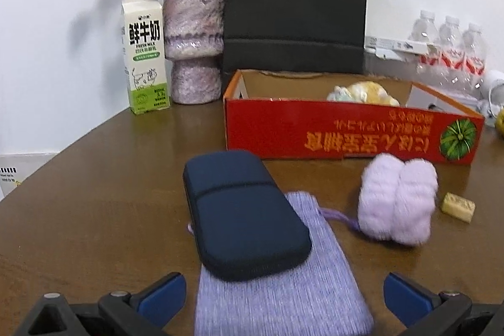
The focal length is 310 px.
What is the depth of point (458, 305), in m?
0.083
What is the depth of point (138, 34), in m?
0.450
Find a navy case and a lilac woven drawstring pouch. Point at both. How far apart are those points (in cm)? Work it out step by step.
Navy case: at (248, 231), depth ≈ 18.8 cm
Lilac woven drawstring pouch: at (313, 302), depth ≈ 17.1 cm
Gap across the image ≈ 5.5 cm
Depth gap = 18.8 - 17.1 = 1.7 cm
Total distance = √(gap across the image² + depth gap²) = √(5.5² + 1.7²) = 5.8 cm
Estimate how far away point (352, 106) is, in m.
0.315
